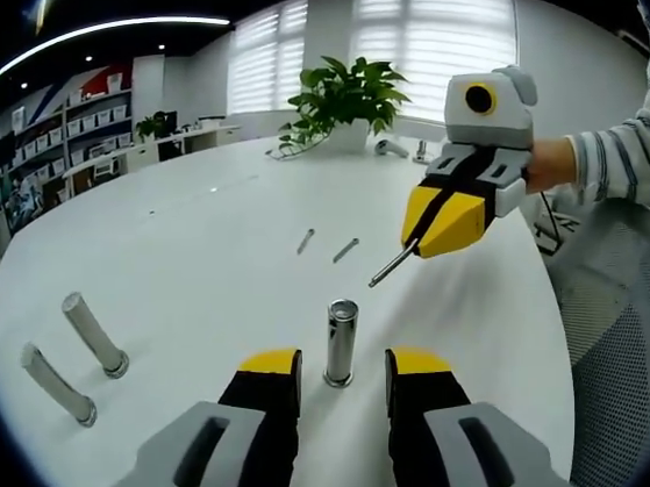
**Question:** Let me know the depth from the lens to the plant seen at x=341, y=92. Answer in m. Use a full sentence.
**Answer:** The plant seen at x=341, y=92 lies at roughly 0.678 m from the camera.

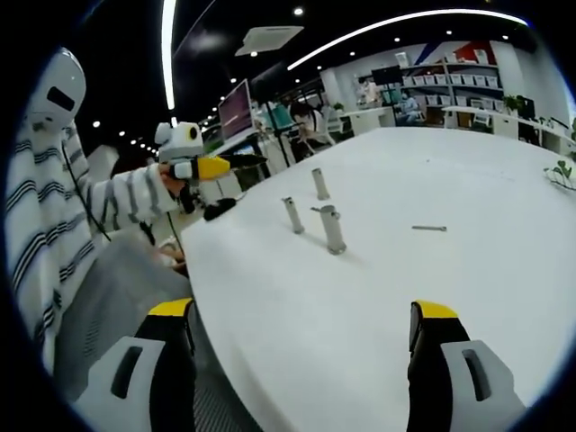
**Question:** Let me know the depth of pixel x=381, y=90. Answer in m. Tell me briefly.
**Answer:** Pixel x=381, y=90 lies at roughly 3.073 m from the camera.

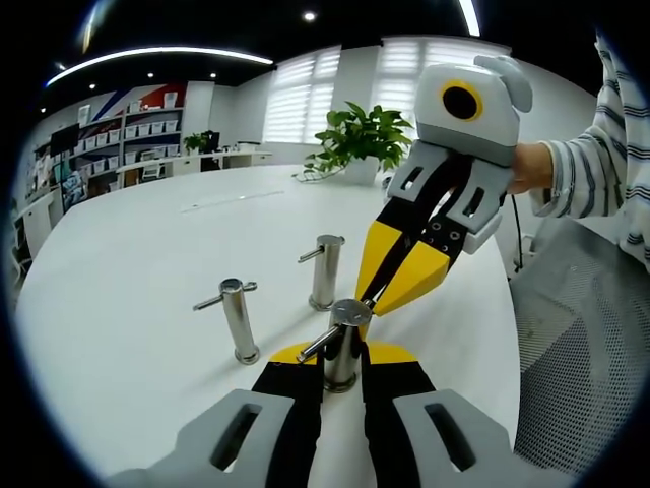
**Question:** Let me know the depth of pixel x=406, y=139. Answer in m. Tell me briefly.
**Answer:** Pixel x=406, y=139 lies at roughly 0.747 m from the camera.

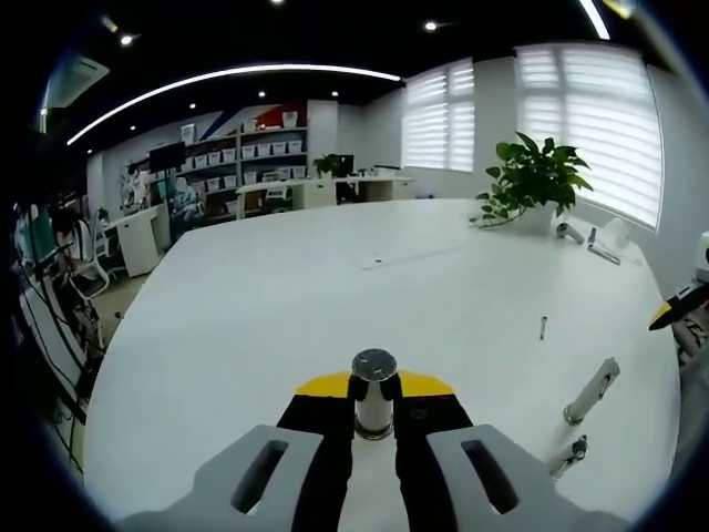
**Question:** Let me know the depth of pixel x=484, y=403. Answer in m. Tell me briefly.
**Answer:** Pixel x=484, y=403 lies at roughly 0.160 m from the camera.

